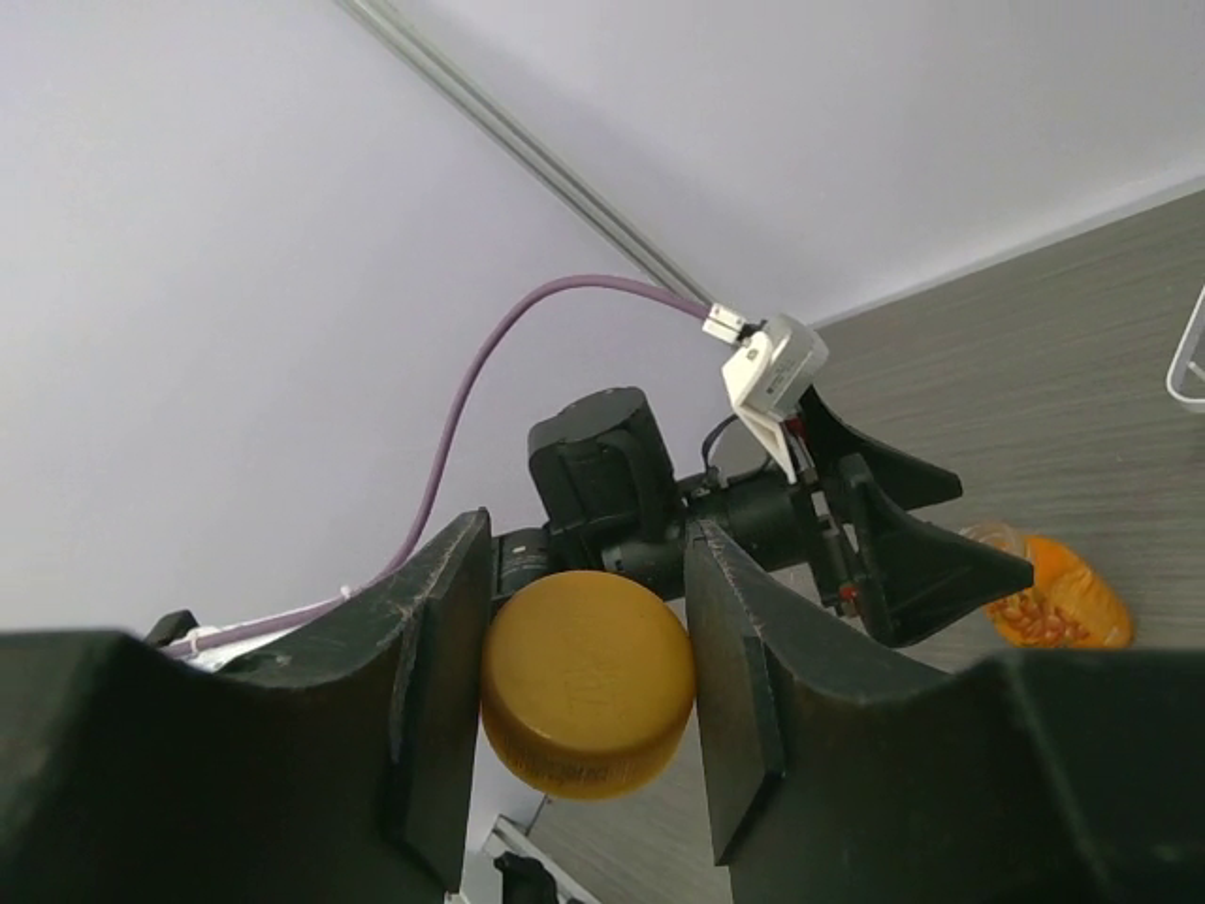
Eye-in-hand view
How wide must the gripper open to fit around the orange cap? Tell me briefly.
3.6 cm, roughly.
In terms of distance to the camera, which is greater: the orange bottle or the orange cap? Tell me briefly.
The orange bottle, by depth.
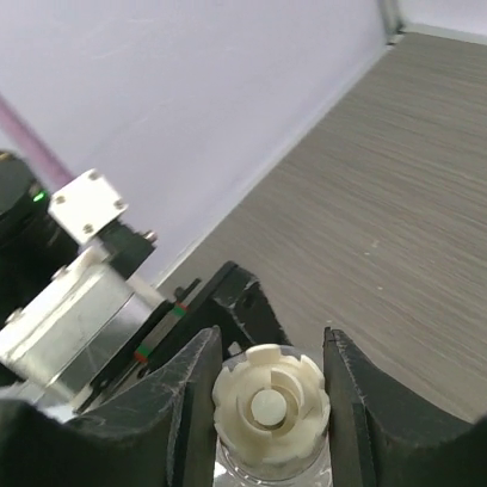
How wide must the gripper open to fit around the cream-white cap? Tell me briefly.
2.8 cm, roughly.
